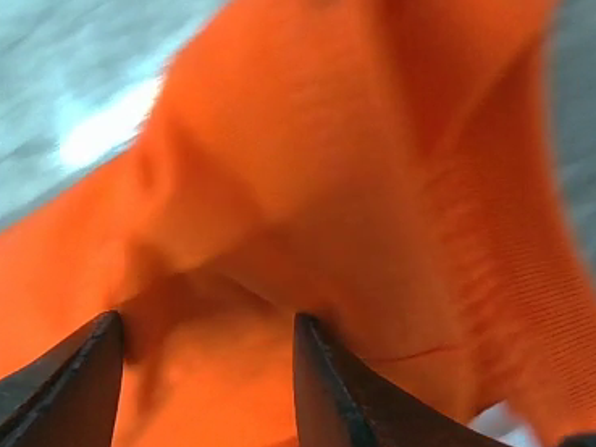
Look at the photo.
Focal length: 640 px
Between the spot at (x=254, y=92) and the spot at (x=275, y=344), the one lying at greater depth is the spot at (x=275, y=344).
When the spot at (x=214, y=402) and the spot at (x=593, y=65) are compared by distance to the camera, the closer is the spot at (x=593, y=65).
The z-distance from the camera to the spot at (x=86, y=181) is 15.6 centimeters.
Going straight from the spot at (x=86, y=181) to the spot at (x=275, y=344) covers 6.2 centimeters.
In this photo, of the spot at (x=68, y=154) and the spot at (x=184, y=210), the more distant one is the spot at (x=68, y=154).
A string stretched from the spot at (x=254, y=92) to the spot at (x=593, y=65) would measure 6.2 centimeters.
